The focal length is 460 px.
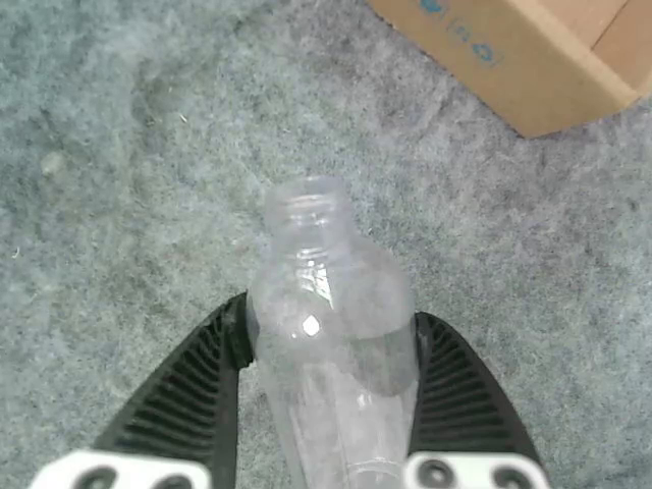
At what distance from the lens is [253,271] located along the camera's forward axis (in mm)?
172

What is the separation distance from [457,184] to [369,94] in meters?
0.049

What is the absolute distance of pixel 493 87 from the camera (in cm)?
16.3

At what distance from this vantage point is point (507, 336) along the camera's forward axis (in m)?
0.187

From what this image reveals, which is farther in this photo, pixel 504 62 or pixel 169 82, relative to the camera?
pixel 169 82

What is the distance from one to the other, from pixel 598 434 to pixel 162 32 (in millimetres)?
234

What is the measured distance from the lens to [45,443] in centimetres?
16.4

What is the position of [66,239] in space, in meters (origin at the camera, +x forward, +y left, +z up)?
(0.164, 0.095, 0.002)

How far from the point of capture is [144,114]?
166 mm

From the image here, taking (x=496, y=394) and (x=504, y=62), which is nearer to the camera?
(x=496, y=394)

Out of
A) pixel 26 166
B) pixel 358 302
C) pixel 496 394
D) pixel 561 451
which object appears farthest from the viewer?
pixel 561 451

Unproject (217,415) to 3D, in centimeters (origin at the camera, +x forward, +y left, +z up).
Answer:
(9.4, 2.4, -3.5)

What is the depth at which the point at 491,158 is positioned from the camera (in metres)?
0.183

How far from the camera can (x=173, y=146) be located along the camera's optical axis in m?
0.168

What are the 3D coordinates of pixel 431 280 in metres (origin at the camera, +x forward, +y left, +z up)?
(0.182, -0.038, -0.014)

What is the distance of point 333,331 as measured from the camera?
13.0 cm

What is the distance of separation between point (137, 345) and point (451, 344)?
0.114 m

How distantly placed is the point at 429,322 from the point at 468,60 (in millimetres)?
93

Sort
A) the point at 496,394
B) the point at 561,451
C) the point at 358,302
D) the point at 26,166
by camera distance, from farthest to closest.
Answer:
the point at 561,451 → the point at 26,166 → the point at 358,302 → the point at 496,394

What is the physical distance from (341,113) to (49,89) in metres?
0.104

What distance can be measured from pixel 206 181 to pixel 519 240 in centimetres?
12.5

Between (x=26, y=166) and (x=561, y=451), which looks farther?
(x=561, y=451)

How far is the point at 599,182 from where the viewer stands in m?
0.190
